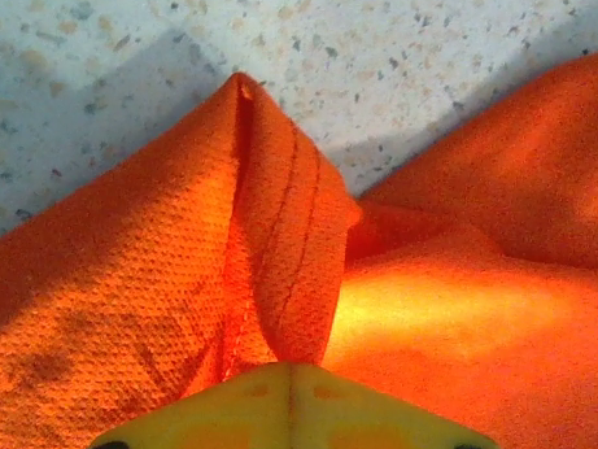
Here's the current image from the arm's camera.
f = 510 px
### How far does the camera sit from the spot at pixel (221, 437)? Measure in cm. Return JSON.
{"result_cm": 7.1}

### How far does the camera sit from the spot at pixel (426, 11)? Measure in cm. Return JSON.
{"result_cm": 12.3}

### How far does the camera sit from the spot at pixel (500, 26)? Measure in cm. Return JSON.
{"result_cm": 13.3}

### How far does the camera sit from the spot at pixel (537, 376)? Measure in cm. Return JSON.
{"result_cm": 13.7}

